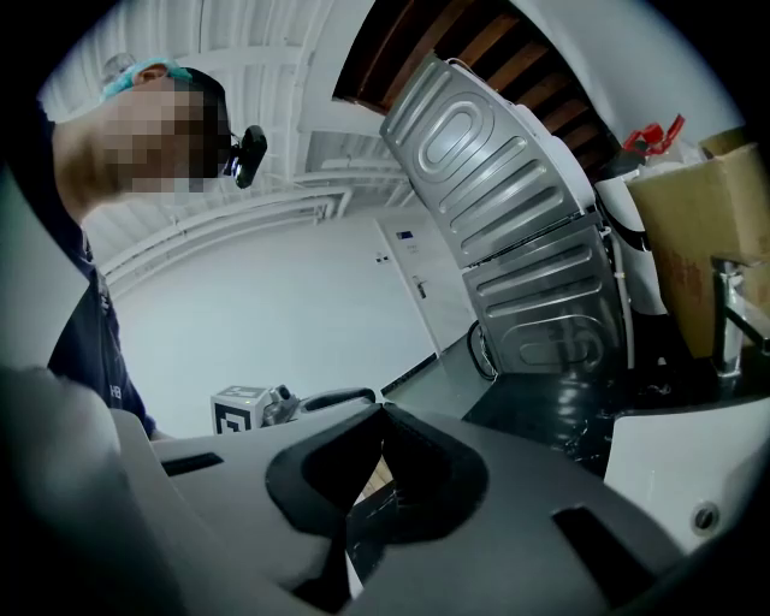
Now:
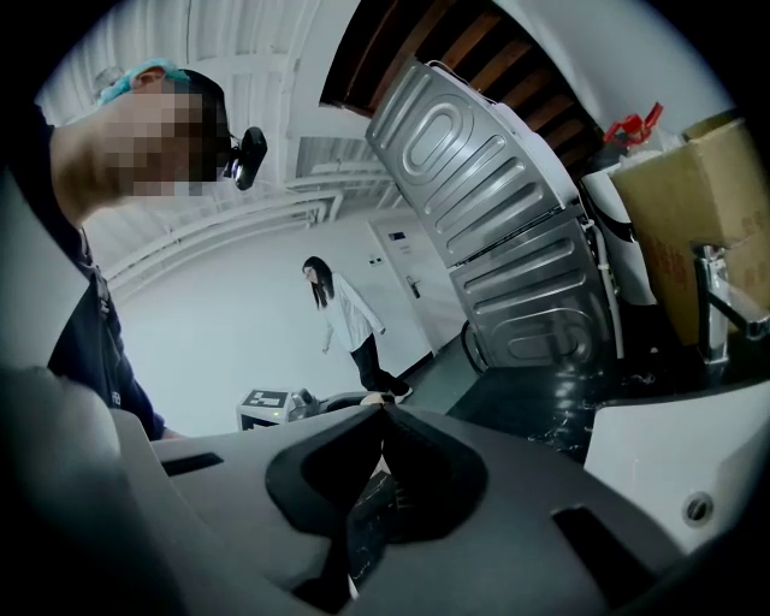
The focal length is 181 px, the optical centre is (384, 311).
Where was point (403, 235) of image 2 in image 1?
[411, 234]
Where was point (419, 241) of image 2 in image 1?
[427, 241]
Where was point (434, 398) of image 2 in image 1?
[436, 400]
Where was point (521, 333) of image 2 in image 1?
[531, 339]
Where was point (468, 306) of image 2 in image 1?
[480, 308]
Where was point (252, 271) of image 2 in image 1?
[257, 265]
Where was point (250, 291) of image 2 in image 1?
[255, 285]
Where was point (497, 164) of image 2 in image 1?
[517, 165]
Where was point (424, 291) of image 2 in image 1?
[429, 292]
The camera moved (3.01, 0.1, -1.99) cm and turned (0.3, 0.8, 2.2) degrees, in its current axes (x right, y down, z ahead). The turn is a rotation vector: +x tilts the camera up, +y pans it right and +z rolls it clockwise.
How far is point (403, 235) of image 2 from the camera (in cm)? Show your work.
In image 1: (411, 234)
Lens distortion: small
Corrected for the turn = (411, 234) rotated by (-0.3, -0.8, -2.2) degrees = (405, 234)
Disparity in x = 405 − 403 = 2 px, too small to triangulate
Depth ≈ 267.1 cm
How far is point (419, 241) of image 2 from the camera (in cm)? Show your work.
In image 1: (427, 241)
Lens distortion: small
Corrected for the turn = (427, 241) rotated by (-0.3, -0.8, -2.2) degrees = (422, 241)
Disparity in x = 422 − 419 = 3 px, too small to triangulate
Depth ≈ 279.0 cm
